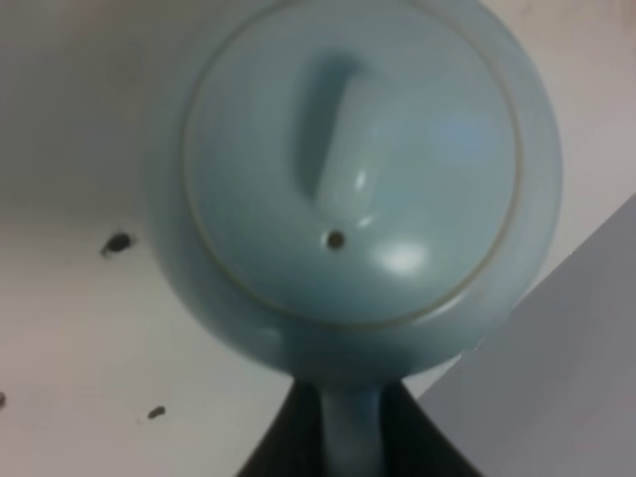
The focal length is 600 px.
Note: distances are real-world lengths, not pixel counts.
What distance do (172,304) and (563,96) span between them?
191 millimetres

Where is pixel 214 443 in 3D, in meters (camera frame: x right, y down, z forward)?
(-0.057, 0.111, 0.334)

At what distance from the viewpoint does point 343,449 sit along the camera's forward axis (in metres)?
0.10

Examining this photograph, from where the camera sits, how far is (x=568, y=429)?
43.2 centimetres

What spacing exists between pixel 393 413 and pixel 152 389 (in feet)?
0.65

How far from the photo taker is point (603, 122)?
296 mm

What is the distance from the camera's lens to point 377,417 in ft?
0.35

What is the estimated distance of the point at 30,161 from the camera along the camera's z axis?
172mm

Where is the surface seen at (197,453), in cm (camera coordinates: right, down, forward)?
(-6.6, 11.6, 33.3)

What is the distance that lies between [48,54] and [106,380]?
0.481ft

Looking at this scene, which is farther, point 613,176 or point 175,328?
point 613,176

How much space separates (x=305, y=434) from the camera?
0.09 meters

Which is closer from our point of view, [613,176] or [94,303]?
[94,303]

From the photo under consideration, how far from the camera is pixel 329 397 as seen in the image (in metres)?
0.11

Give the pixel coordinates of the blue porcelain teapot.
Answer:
[353, 190]

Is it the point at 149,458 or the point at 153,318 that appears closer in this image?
the point at 153,318

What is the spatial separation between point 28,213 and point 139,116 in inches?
1.81

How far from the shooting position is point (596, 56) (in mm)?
258
